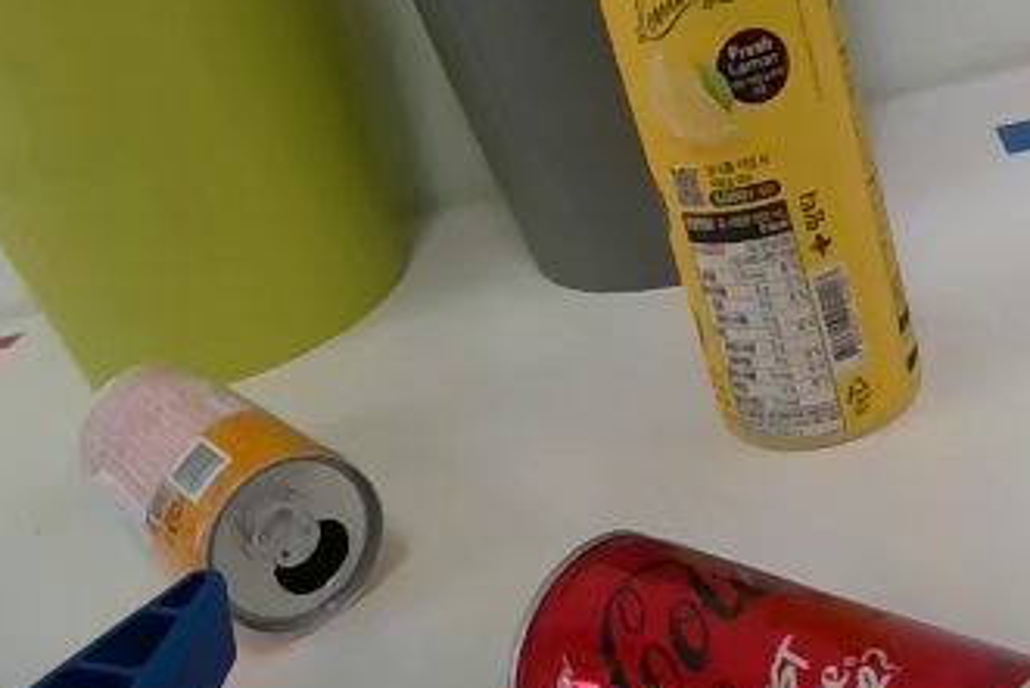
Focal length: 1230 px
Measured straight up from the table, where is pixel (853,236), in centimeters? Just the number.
6.2
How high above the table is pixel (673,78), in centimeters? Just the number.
11.9
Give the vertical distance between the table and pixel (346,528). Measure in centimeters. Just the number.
2.1
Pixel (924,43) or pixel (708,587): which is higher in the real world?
pixel (708,587)
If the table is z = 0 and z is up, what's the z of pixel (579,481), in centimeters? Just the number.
0.0
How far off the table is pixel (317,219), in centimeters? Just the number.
5.1
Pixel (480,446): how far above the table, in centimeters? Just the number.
0.0
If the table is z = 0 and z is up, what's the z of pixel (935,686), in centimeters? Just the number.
5.4
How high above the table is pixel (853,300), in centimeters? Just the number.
4.4
